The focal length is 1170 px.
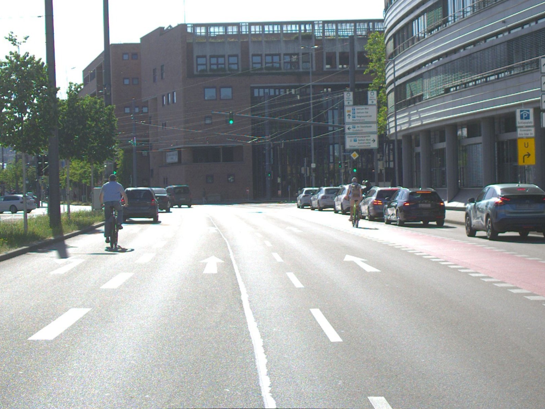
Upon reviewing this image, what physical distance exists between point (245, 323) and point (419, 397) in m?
4.74

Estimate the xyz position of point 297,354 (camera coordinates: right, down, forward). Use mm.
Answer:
(236, 1380, 10831)

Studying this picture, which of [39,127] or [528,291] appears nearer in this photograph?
[528,291]

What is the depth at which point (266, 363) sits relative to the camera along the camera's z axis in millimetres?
10320

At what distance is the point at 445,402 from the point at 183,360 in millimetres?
2834

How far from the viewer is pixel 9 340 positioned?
11.7 m

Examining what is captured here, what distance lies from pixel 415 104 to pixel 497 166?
52.1 feet

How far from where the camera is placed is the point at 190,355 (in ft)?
35.3

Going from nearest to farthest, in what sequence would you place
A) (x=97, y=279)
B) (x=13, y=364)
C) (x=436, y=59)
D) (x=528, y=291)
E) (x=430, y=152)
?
(x=13, y=364) < (x=528, y=291) < (x=97, y=279) < (x=436, y=59) < (x=430, y=152)

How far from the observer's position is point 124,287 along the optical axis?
17656 mm

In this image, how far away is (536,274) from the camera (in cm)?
1934

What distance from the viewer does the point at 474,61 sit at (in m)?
55.3

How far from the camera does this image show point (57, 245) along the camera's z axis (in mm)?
28829

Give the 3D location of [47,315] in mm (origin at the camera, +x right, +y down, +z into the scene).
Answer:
(-2695, 1315, 13907)

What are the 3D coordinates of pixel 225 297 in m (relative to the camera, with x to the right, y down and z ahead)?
(-0.65, 1.27, 16.04)

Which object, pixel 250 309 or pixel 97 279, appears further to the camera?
pixel 97 279

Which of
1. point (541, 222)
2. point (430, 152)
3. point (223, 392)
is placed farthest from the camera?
point (430, 152)

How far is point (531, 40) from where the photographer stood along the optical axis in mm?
47986

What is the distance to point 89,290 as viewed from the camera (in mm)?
17114

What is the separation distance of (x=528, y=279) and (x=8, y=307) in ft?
27.5

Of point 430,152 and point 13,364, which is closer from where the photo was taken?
point 13,364

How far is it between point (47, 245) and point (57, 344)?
57.4 feet

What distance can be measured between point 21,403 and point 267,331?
4.44m
